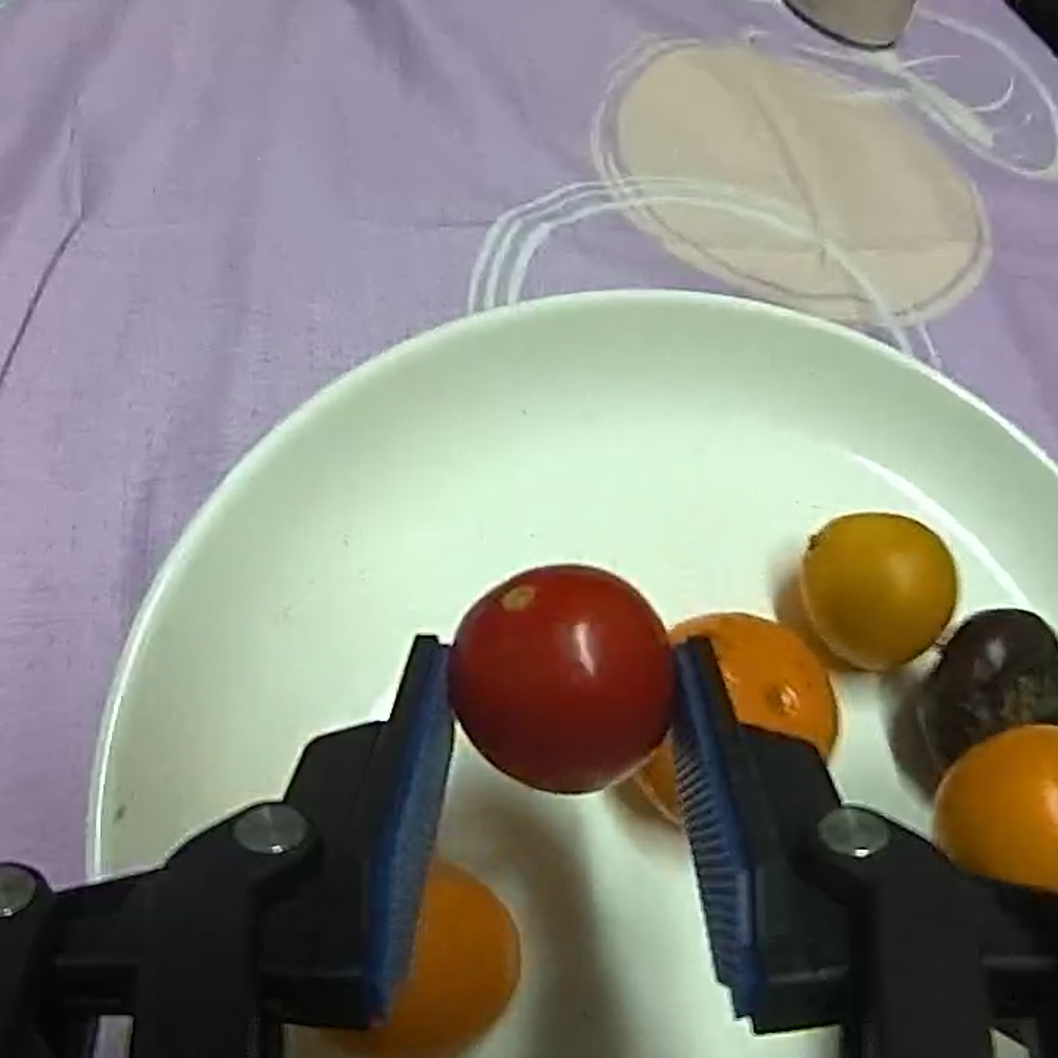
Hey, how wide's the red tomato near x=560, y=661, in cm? 2.8 centimeters
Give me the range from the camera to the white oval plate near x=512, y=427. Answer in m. 0.212 meters
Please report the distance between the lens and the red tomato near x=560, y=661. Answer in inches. 4.3 inches
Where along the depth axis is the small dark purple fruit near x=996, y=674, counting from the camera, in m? 0.181 meters
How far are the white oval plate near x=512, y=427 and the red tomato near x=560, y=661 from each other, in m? 0.107 meters
